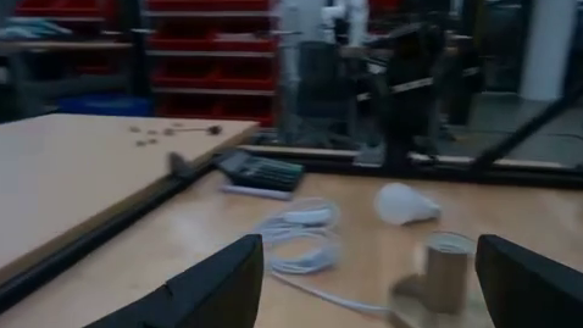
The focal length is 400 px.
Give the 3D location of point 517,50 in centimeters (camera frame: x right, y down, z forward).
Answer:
(234.2, -117.8, 390.0)

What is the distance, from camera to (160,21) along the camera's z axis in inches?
126.39

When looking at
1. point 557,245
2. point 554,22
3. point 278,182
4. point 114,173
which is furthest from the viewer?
point 554,22

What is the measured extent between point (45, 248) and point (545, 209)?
699mm

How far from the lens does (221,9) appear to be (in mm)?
3051

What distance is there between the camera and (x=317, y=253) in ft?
1.45

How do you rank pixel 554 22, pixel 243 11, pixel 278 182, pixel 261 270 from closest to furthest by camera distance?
pixel 261 270 → pixel 278 182 → pixel 243 11 → pixel 554 22

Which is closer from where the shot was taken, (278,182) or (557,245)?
(557,245)

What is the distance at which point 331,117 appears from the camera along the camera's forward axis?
3445 mm

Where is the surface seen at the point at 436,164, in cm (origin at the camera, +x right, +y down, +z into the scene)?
(27.0, 0.0, 71.2)

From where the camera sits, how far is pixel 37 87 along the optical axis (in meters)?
2.79

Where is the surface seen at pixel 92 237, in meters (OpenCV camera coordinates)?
(-0.239, 0.089, 0.498)

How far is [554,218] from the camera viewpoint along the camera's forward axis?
54.4cm

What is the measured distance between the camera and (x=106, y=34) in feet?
11.59

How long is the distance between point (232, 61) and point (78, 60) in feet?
4.14

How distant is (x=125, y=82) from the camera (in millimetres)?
3360

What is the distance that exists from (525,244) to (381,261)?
0.20 meters

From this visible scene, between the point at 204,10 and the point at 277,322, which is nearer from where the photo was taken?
the point at 277,322

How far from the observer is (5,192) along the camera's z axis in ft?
2.18

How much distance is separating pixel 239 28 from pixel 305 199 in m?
2.78

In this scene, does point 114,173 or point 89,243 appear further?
point 114,173

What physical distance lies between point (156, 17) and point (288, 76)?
1.09m

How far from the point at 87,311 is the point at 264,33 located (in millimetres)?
2942
